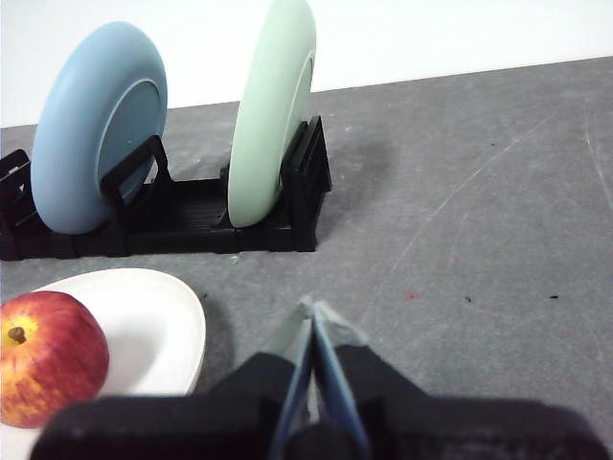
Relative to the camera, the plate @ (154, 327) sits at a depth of 0.309 m.
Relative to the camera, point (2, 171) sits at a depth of 0.473 m.
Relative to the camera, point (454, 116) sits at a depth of 0.560 m.
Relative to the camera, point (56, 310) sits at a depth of 0.243 m.
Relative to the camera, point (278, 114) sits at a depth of 0.289 m.
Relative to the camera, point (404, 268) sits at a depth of 0.329 m.
